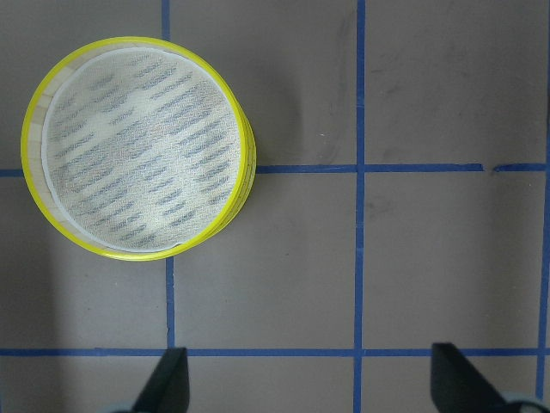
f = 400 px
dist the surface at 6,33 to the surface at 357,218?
50.0 cm

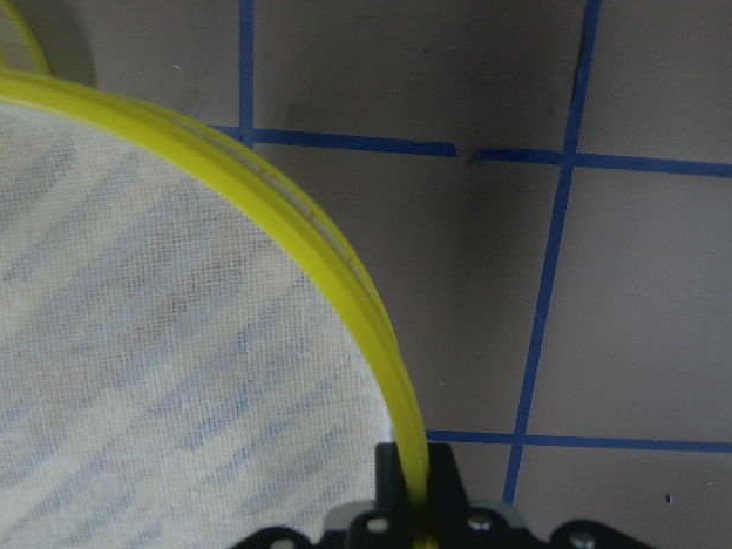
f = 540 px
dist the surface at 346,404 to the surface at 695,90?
37.5 cm

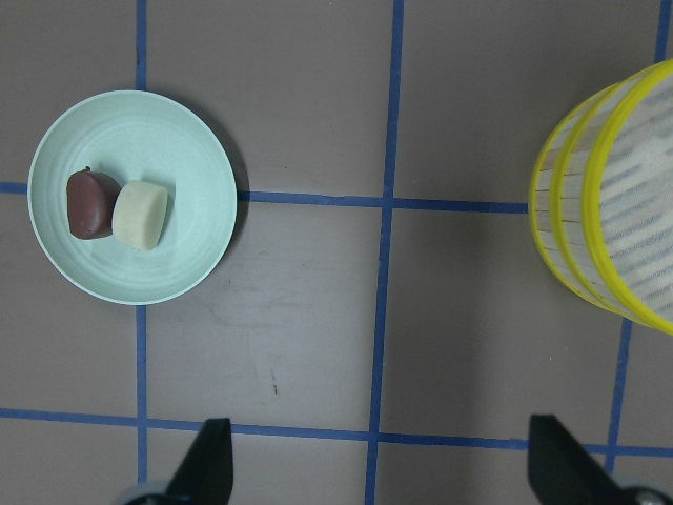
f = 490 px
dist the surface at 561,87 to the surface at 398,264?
22.4 cm

